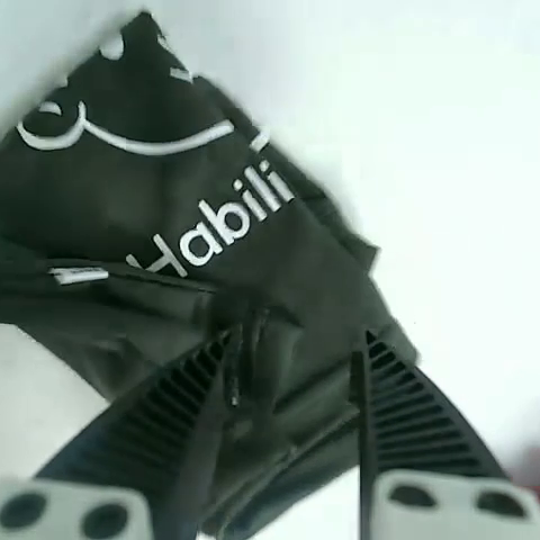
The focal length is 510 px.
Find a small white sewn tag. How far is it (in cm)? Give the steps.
Position in the image: (79, 276)
Opposite edges: (53, 276), (108, 275)
Apparent size = sqrt((108 - 53)^2 + (276 - 275)^2) = 55 px
Physical size: about 2.0 cm
Distance from the camera = focal length * physical size / apparent size = 510 * 2.0 / 55 = 18.5 cm
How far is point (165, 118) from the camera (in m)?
0.190
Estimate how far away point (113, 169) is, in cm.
18.8
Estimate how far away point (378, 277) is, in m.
0.222
